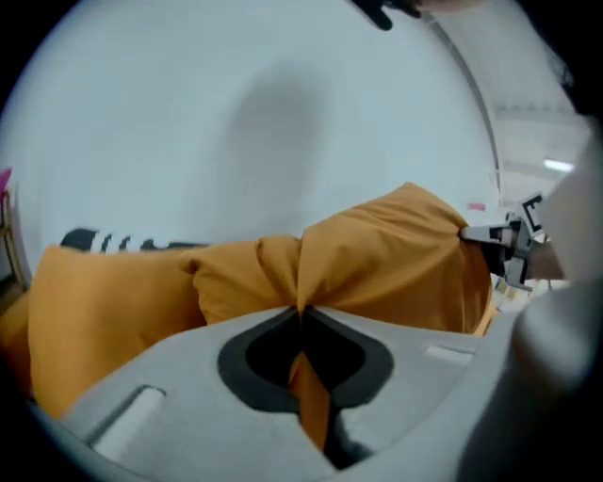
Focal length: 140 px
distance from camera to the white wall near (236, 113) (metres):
0.25
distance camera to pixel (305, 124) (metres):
0.30
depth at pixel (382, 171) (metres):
0.41
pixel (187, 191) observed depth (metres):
0.27
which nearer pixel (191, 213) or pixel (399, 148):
pixel (191, 213)
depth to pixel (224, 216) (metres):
0.31
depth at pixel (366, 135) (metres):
0.35
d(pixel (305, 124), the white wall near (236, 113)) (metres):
0.17
